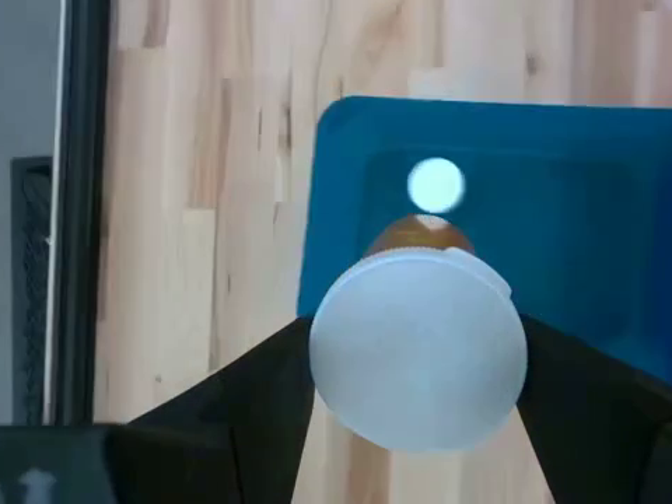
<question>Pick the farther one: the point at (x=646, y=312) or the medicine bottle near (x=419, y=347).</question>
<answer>The point at (x=646, y=312) sits farther back.</answer>
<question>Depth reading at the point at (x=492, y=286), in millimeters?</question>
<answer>Somewhere near 86 mm.</answer>
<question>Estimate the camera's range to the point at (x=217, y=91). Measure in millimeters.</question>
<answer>Roughly 326 mm from the viewpoint.</answer>
